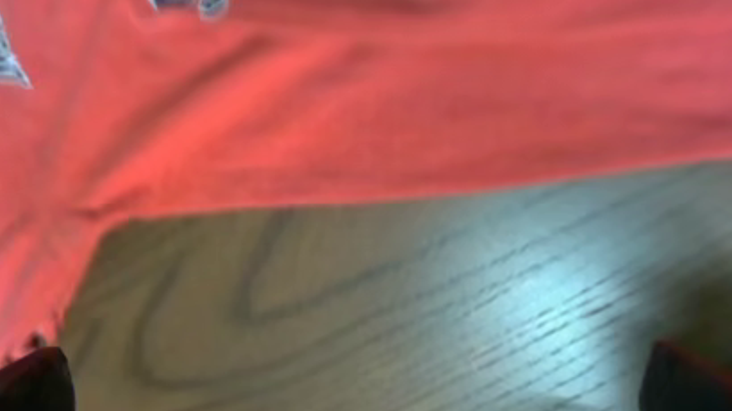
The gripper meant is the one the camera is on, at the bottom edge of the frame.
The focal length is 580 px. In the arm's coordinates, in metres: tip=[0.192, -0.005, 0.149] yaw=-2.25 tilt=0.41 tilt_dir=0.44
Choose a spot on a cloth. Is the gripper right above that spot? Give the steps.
Cloth: pixel (152, 38)
Going straight down, the gripper lands at: (498, 172)
Offset right in the picture ≈ -0.173 m
Offset up in the picture ≈ 0.053 m
Picture right, in the arm's axes = (cos(yaw), sin(yaw)) = (cos(-2.25), sin(-2.25)) = (-0.628, -0.778)
Picture up, in the arm's axes = (-sin(yaw), cos(yaw)) = (0.778, -0.628)
Move = offset right × picture right + offset up × picture up = -0.173 × (-0.628, -0.778) + 0.053 × (0.778, -0.628) = (0.150, 0.101) m
Goal = tip + move = (0.192, -0.005) + (0.150, 0.101) = (0.342, 0.096) m
Distance to move = √(0.150² + 0.101²) = 0.181 m
Lined up (within 0.02 m)? 0.181 ≥ 0.02, so no
